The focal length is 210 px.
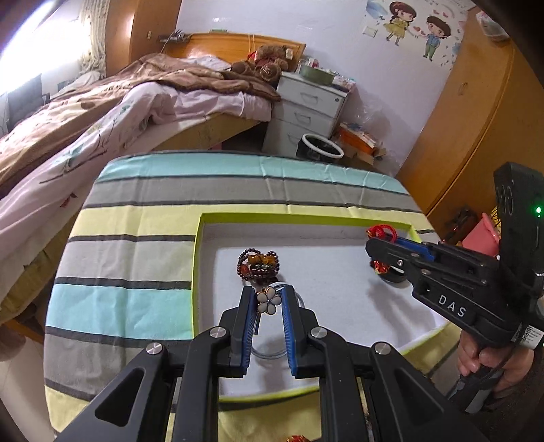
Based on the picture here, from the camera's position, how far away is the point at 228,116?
0.811 metres

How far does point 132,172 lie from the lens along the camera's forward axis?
0.763 feet

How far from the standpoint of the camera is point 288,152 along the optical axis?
4.154 ft

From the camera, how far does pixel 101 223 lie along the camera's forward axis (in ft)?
0.573

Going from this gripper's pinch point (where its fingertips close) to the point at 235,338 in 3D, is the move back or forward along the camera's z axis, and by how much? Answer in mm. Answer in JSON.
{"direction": "back", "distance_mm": 59}

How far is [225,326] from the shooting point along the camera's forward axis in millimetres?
83

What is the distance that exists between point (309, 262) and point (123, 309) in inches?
7.01

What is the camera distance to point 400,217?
31.3 centimetres

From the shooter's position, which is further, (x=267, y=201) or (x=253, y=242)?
(x=267, y=201)

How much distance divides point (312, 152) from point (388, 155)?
85.8cm

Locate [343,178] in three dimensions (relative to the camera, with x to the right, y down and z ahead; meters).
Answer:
(0.127, -0.102, 0.335)

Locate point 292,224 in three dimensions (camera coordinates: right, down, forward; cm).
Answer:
(2.3, -1.4, 20.9)

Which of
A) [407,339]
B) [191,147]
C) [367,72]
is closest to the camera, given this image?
[407,339]

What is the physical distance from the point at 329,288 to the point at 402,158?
166.4cm

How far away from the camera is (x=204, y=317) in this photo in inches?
5.84

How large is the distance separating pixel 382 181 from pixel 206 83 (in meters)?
0.846

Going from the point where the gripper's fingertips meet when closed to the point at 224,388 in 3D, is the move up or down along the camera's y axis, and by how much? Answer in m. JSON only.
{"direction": "down", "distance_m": 0.072}

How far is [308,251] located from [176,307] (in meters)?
0.139

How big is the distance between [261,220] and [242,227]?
0.019 metres

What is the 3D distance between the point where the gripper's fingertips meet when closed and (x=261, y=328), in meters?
0.045

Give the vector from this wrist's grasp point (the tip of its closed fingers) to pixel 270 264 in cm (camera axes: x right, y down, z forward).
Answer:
(0.1, -1.3, 3.8)

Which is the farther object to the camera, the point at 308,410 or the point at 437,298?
the point at 308,410

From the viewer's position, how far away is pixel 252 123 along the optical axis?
1.032m

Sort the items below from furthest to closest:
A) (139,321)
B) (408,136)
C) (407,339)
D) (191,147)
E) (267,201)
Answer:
(408,136)
(191,147)
(267,201)
(407,339)
(139,321)

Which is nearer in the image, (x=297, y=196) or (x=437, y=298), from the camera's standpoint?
(x=437, y=298)

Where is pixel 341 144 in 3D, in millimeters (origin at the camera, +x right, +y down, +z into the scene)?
(476, -623, 1239)

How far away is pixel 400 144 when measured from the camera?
1.266 metres
